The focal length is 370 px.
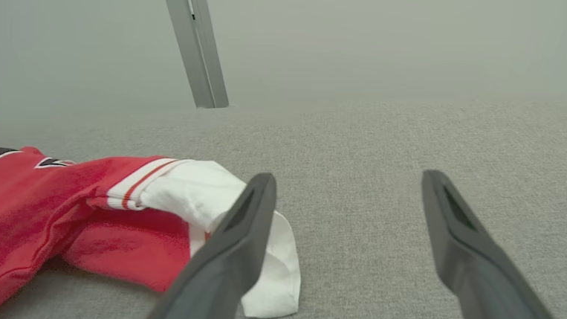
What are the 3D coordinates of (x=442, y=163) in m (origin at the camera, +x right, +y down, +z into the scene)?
(0.142, 0.004, 0.313)

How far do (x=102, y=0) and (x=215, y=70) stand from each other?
238mm

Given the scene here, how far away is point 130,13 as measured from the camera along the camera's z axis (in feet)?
2.419

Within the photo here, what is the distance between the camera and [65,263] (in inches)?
10.59

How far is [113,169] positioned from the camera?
0.246 metres

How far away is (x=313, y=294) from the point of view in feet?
0.728

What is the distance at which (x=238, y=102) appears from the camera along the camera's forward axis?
80.9cm

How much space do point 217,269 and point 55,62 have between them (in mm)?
894

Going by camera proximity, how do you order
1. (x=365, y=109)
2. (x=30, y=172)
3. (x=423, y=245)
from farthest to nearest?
(x=365, y=109) > (x=30, y=172) > (x=423, y=245)

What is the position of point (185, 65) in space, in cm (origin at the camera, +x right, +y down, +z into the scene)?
(-19.8, -19.4, 78.1)

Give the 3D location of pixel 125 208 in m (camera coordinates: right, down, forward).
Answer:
(-0.090, 0.028, 0.225)

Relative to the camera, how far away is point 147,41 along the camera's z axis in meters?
0.763

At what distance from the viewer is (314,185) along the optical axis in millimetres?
307

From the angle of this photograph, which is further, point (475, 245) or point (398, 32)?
point (398, 32)

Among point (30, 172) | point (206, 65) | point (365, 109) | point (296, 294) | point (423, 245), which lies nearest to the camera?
point (296, 294)

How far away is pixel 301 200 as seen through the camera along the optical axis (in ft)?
0.960

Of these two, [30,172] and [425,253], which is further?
[30,172]

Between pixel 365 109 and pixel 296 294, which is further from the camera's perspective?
pixel 365 109

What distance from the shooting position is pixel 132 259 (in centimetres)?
23.0

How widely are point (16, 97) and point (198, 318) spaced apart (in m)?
0.997

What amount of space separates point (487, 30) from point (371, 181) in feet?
1.801

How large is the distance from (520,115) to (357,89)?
40.2 cm

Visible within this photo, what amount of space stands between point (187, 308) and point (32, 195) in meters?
0.220
